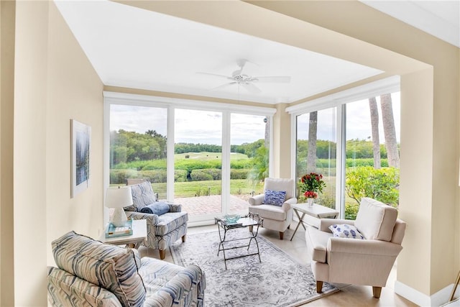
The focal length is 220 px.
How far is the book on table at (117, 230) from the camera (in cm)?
244.5
